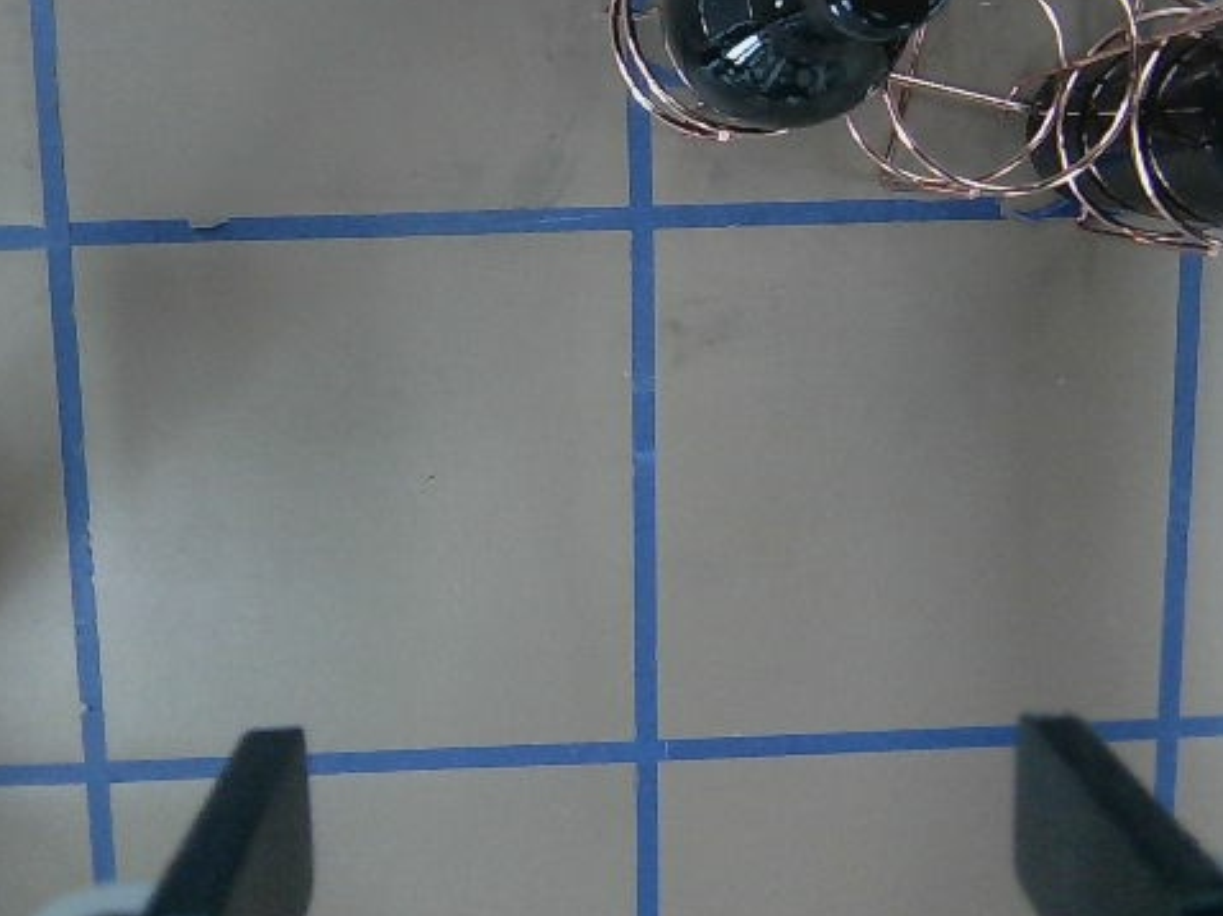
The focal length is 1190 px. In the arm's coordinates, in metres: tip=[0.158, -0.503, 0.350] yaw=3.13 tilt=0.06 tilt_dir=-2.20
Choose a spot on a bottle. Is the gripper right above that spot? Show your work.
Bottle: pixel (756, 55)
Going straight down, the gripper lands at: (570, 394)
Offset right in the picture ≈ 0.047 m
Offset up in the picture ≈ 0.117 m
Picture right, in the arm's axes = (cos(yaw), sin(yaw)) = (cos(3.13), sin(3.13)) = (-1.000, 0.012)
Picture up, in the arm's axes = (-sin(yaw), cos(yaw)) = (-0.012, -1.000)
Move = offset right × picture right + offset up × picture up = 0.047 × (-1.000, 0.012) + 0.117 × (-0.012, -1.000) = (-0.048, -0.116) m
Goal = tip + move = (0.158, -0.503) + (-0.048, -0.116) = (0.110, -0.619) m
Length of the move = √((-0.048)² + (-0.116)²) = 0.126 m
Lined up (within 0.02 m)? 0.126 ≥ 0.02, so no
